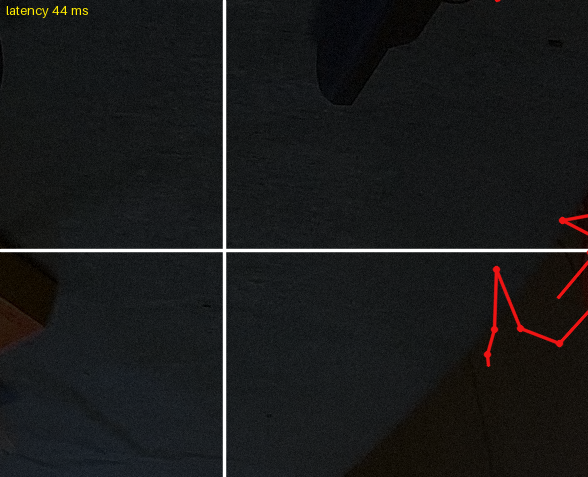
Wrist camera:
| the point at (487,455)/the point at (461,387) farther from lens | The point at (461,387). |
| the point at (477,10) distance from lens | 128 mm. |
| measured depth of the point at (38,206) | 166 mm. |
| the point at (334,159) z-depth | 161 mm. |
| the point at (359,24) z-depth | 96 mm. |
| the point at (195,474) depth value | 352 mm. |
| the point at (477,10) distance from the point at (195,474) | 342 mm. |
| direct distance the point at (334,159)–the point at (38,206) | 101 mm. |
